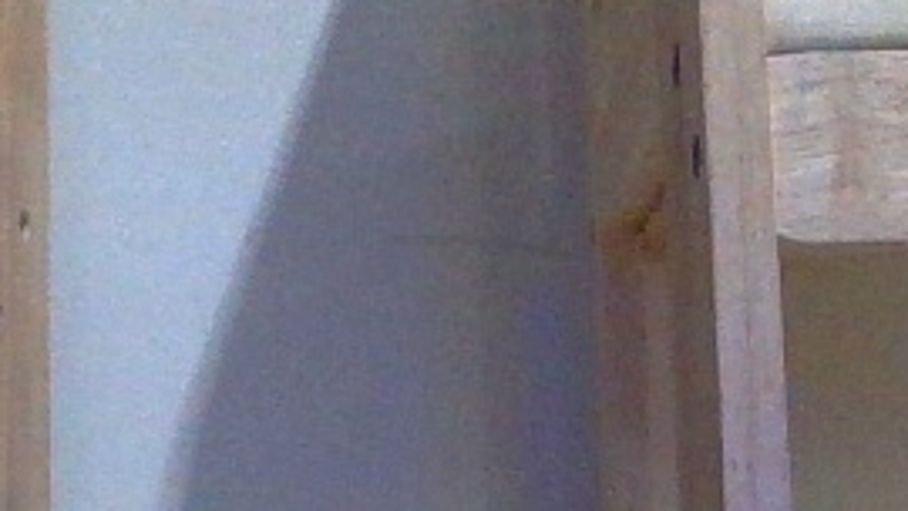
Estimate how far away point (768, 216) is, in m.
0.353
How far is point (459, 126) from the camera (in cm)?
68.9
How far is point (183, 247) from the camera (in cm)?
66.7
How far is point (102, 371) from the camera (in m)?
0.687
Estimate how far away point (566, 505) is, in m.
0.625
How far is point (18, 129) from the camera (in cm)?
61.3
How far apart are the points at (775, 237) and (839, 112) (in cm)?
3.7
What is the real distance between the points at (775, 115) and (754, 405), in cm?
7.9
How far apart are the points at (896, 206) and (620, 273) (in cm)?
23.4
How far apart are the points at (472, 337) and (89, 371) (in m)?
0.205
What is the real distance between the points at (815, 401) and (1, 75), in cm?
41.1
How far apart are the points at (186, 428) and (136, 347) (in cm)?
6.1
